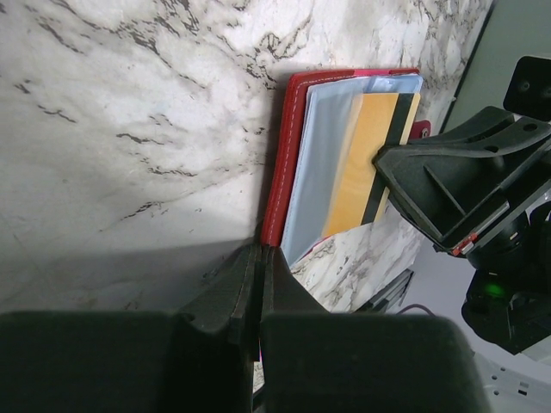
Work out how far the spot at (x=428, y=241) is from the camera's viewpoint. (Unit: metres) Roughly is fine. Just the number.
0.77
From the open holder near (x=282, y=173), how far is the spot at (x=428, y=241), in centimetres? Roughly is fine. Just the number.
72
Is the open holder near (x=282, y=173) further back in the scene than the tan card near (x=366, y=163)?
no
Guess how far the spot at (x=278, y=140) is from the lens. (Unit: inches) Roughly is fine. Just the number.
5
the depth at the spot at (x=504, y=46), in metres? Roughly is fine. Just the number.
0.35
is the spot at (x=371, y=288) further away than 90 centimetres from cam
no
